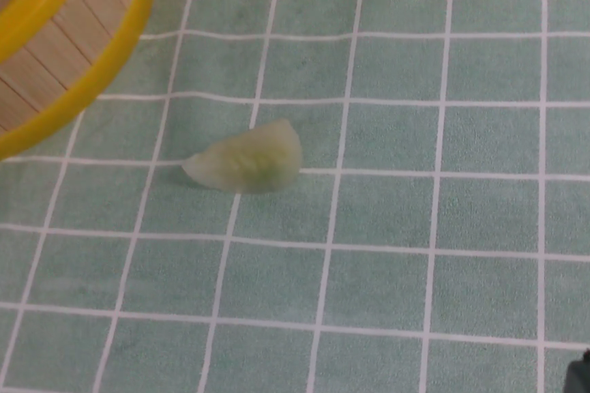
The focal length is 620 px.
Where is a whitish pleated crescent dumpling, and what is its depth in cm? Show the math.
Position in the image: (252, 162)
Opposite edges: (200, 184), (300, 145)
Apparent size = √((300 - 200)² + (184 - 145)²) = 107 px
Real size ≈ 5.4 cm
Distance = focal length × real size / apparent size = 620 × 5.4 / 107 = 31.3 cm
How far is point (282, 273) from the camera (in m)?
0.291
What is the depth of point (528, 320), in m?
0.268
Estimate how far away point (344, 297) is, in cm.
28.3
